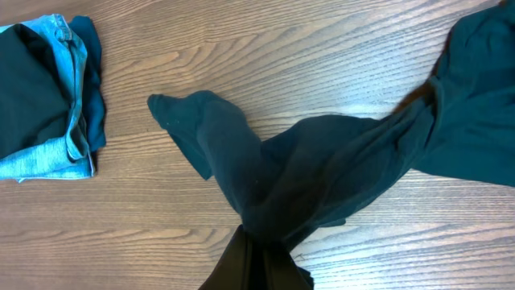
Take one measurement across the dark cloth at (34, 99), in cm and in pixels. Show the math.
Physical size ≈ 16.1 cm
Opposite edges: (34, 32), (34, 145)
Size in the image = 145 - 32 = 113 px
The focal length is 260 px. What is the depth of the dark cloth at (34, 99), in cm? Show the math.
Depth = focal length · physical size / size in the image = 260 · 16.1 / 113 = 37.0 cm
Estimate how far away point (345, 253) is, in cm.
35.9
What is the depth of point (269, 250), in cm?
7.2
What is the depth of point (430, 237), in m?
0.331
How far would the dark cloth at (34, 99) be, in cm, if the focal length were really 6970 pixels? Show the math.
Depth = focal length · physical size / size in the image = 6970 · 16.1 / 113 = 993.1 cm
